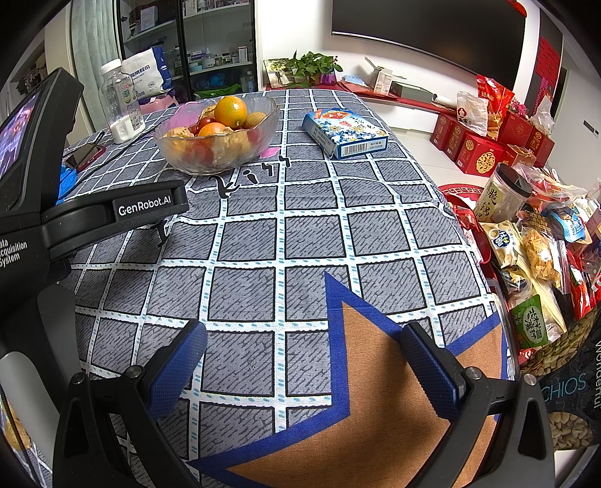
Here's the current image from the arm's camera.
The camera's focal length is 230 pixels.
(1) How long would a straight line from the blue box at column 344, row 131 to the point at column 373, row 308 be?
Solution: 0.170 m
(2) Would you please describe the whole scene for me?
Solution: This is an indoor room seen from behind a dark gripper, with a table covered in a grey checked cloth that has a large brown star edged in blue. A clear bowl of fruit, a small blue and white box and a clear bottle are on the table. Beyond it are a wall-mounted screen, a leafy green plant and red boxes, with many packaged snacks to the right.
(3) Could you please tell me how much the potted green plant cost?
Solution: I'm sorry, but the photo can't tell me what the plant cost.
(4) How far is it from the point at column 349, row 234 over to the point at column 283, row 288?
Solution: Roughly 0.056 m.
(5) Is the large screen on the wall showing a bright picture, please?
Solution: No, the large screen on the wall looks dark.
